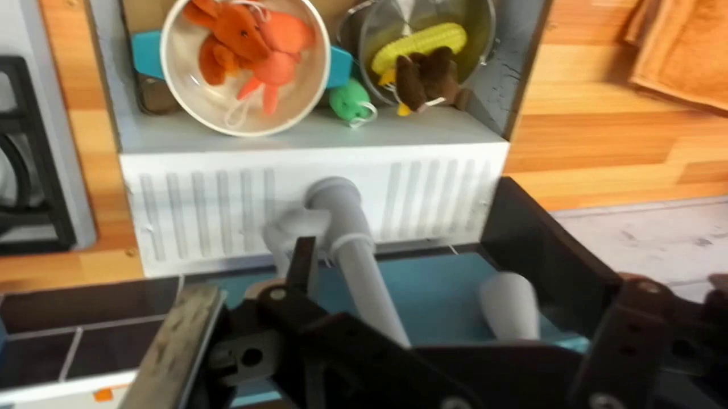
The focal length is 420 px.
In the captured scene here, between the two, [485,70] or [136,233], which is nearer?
[136,233]

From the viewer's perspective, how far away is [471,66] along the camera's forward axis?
1.262 feet

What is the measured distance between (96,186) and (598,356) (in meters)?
0.333

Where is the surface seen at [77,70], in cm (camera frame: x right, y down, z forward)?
(-18.1, -8.5, 26.4)

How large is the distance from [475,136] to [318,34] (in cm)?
16.7

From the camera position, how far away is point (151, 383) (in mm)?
80

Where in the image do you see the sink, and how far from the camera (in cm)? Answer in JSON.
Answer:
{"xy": [507, 76], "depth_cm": 37.7}

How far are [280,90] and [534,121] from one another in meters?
0.227

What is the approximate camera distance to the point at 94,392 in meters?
0.286

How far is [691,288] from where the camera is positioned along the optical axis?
374 millimetres

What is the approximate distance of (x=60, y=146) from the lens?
10.79 inches

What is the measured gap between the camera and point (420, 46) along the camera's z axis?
384 millimetres

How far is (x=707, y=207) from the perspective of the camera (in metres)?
0.490

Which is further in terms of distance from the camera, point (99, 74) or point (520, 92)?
point (520, 92)

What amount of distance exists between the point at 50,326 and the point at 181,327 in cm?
29.6

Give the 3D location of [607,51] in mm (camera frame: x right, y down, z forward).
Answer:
(207, -130, 354)

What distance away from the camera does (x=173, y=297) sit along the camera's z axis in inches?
13.65

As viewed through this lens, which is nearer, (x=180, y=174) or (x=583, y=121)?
(x=180, y=174)
